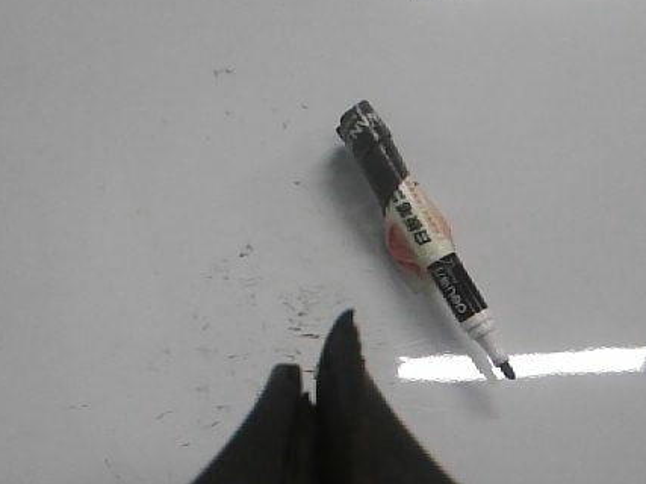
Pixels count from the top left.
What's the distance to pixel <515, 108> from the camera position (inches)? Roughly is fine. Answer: 14 in.
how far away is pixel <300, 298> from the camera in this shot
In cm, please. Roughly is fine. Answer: 34 cm or so.
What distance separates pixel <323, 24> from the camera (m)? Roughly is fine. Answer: Its depth is about 0.37 m.
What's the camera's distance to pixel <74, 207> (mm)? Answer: Close to 356 mm.
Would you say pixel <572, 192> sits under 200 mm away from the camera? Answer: No.
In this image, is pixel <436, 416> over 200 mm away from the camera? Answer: Yes.
